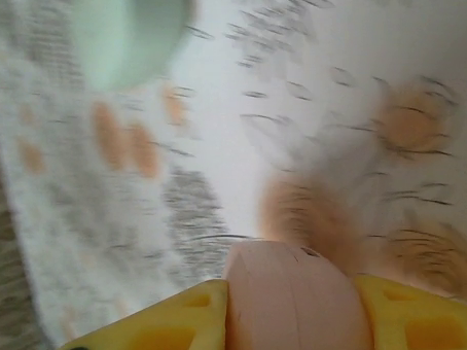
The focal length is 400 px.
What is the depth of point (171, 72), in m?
0.158
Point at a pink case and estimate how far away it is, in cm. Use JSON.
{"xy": [292, 321], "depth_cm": 7.1}
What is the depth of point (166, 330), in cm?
6.9
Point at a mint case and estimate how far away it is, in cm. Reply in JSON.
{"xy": [128, 12], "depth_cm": 12.1}
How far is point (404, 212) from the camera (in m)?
0.097
